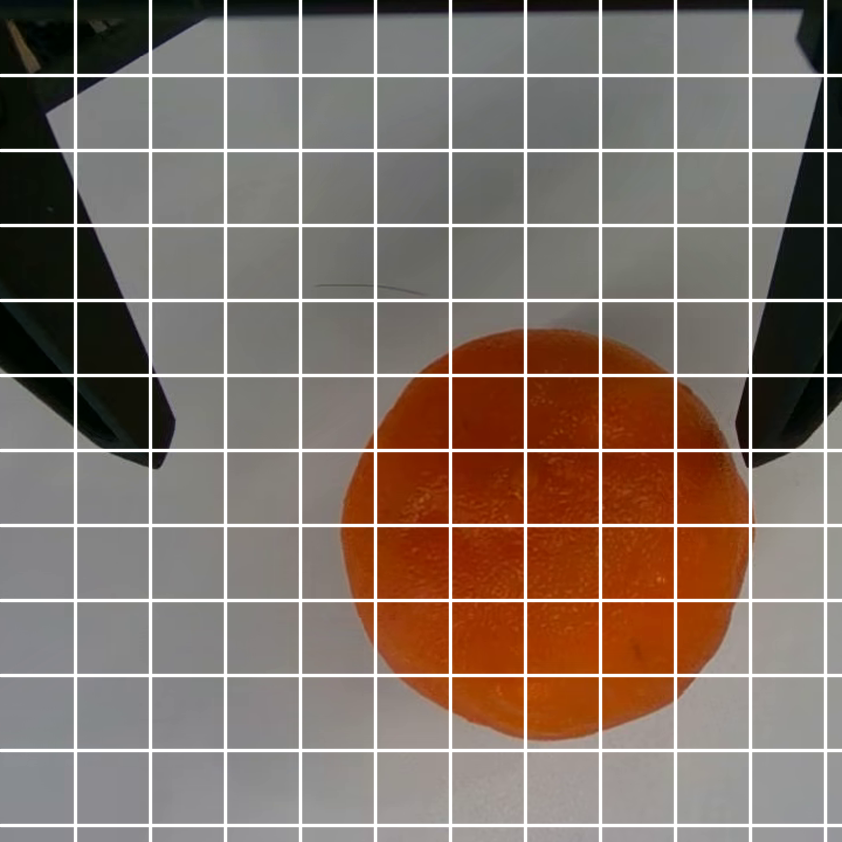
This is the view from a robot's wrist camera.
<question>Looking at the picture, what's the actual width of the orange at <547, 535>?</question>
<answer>2.6 inches.</answer>
